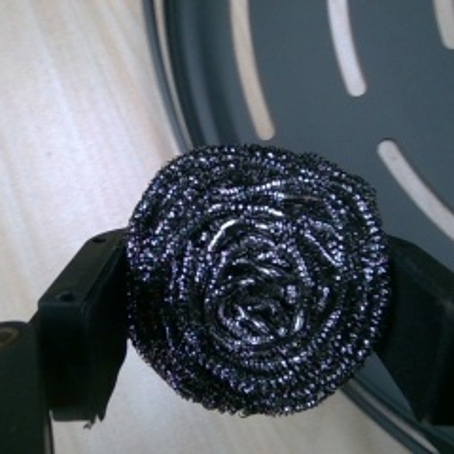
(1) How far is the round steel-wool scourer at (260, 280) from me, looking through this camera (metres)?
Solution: 0.065 m.
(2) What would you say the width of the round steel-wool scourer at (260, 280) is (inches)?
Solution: 1.8 in.
